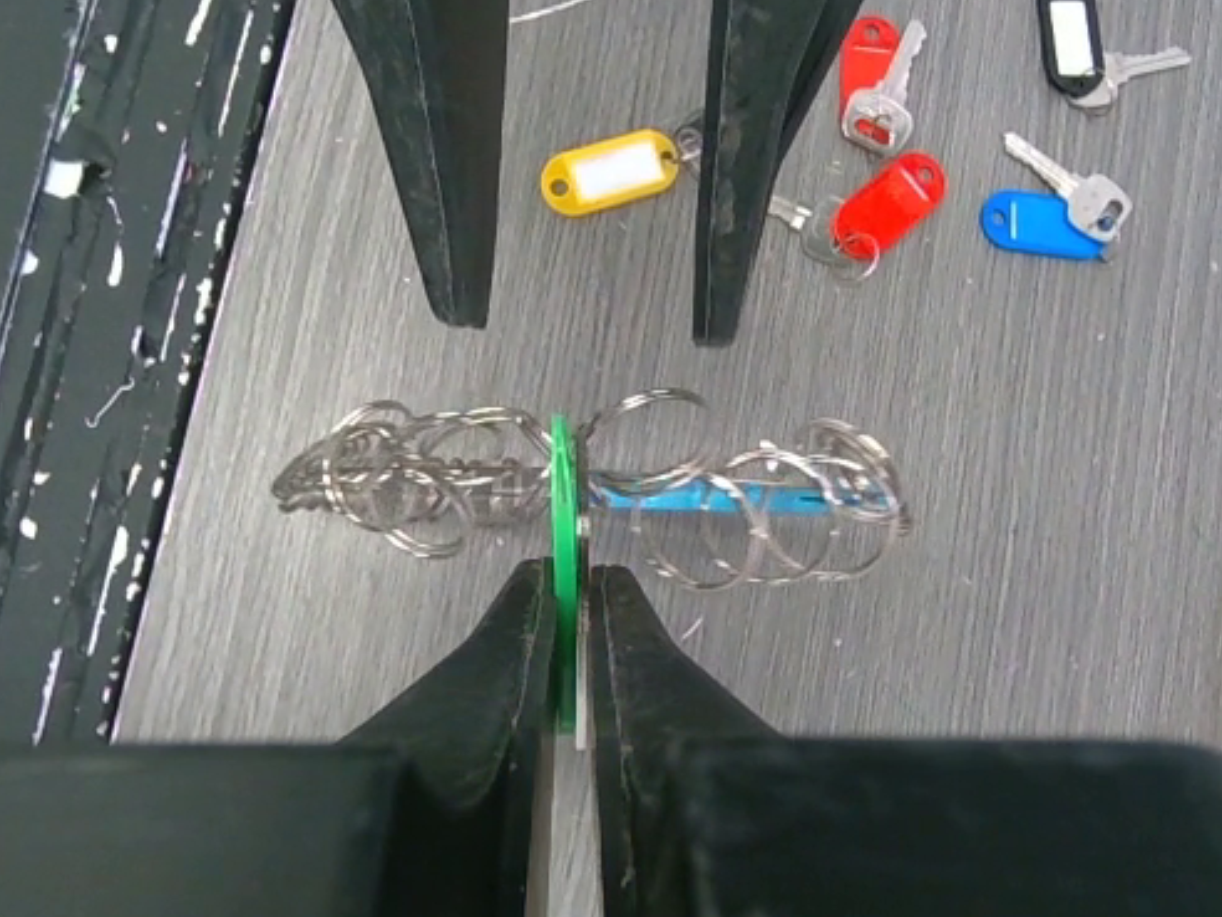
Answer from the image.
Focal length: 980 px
### In pixel coordinates, is x of the blue-tagged key at (x=1041, y=224) minus x of the yellow-tagged key at (x=612, y=172) positive or negative?
positive

### If a person described the yellow-tagged key at (x=612, y=172) as being to the left of the black-tagged key at (x=1071, y=36) here, did they make an error?
no

### If I poke the black-tagged key at (x=1071, y=36) on its left side, will it slide toward the centre of the photo?
no

